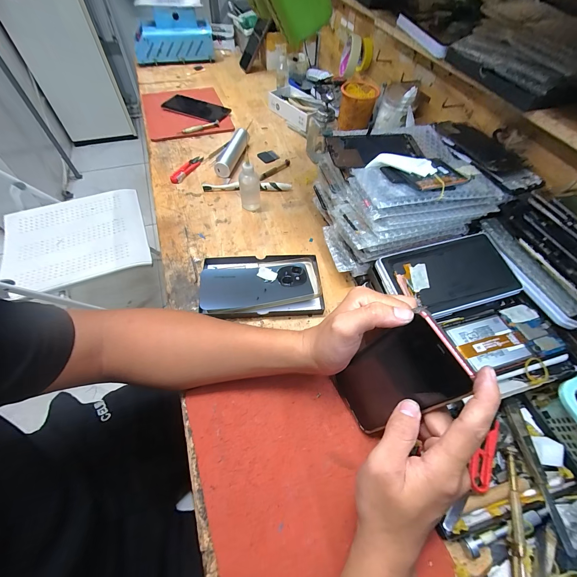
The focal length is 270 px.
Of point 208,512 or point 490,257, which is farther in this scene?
point 490,257

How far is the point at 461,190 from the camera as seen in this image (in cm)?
34.7

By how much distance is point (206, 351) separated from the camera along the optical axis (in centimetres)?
29.8

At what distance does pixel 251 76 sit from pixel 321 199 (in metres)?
0.65

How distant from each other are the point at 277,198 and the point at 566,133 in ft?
1.35

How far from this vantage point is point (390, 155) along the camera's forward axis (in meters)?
0.35

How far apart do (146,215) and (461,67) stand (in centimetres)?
140.3

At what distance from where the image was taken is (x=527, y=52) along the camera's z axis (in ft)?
1.08

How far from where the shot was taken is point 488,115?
1.464 feet

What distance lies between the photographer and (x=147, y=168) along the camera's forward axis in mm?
1591

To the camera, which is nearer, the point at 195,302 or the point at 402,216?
the point at 402,216

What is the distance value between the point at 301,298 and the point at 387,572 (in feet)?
0.91

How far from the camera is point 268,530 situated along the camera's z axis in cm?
26.0

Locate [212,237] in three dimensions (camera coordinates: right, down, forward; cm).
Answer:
(-13.2, -8.8, 47.1)

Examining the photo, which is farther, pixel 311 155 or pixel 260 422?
pixel 311 155

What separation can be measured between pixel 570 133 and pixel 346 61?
0.55 metres

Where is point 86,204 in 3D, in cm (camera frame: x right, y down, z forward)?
(-64.4, -26.9, 86.2)

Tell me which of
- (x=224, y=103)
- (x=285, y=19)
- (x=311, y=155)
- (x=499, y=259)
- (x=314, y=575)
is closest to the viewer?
(x=314, y=575)

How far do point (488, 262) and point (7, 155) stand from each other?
2000mm

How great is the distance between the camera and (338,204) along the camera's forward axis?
1.320ft

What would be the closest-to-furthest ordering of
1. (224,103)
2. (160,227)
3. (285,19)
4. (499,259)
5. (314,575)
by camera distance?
(314,575)
(285,19)
(499,259)
(160,227)
(224,103)

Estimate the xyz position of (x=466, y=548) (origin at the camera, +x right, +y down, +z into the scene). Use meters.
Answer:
(0.168, 0.245, 0.255)

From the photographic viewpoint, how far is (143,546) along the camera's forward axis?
13.71 inches
